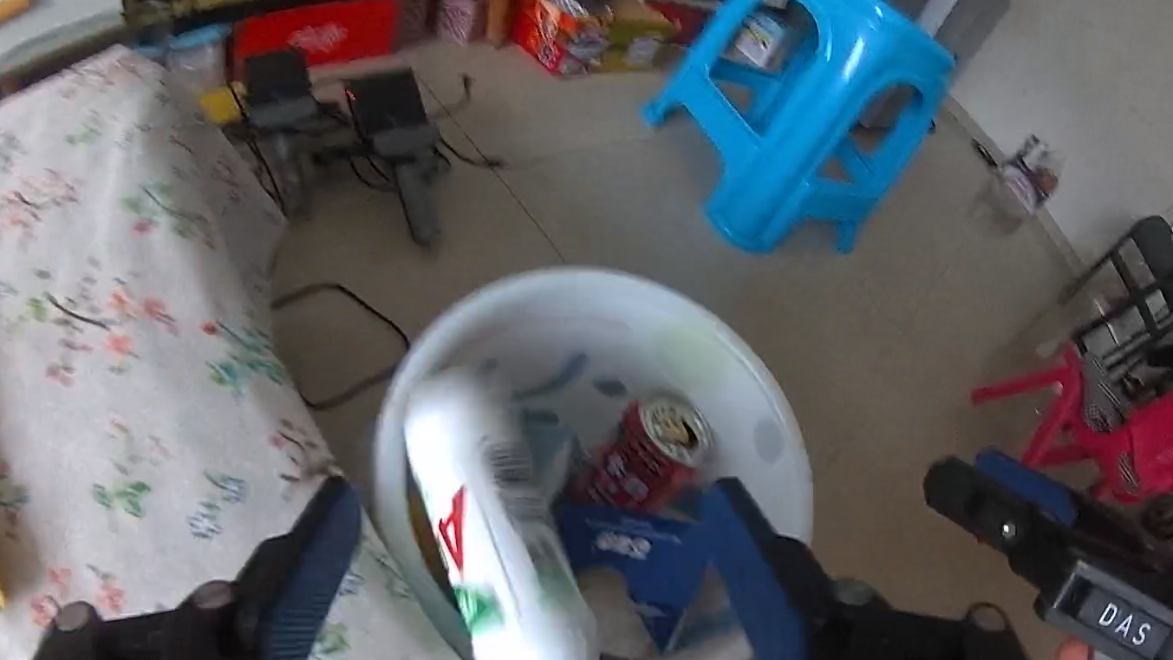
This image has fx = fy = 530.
toward the white bucket at column 776, row 428, the camera-relative depth direction for the white plastic package at column 503, row 550: farther
Sliding the white bucket at column 776, row 428 over to the white plastic package at column 503, row 550 would move it in the image in this vertical direction: down.
In this picture, the white plastic package at column 503, row 550 is positioned, with respect to the white bucket at column 776, row 428, to the left.
